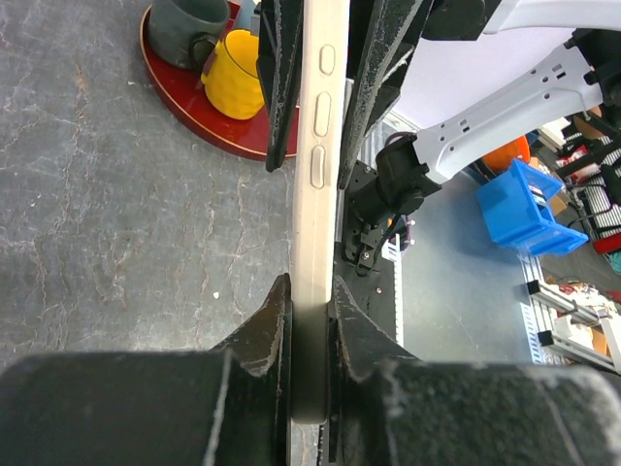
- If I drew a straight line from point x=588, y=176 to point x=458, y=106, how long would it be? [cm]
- Approximately 347.0 centimeters
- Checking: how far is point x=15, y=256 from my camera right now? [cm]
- Approximately 32.8 centimeters
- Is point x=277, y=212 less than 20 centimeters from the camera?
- No
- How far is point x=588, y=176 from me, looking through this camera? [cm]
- Approximately 345.8 centimeters
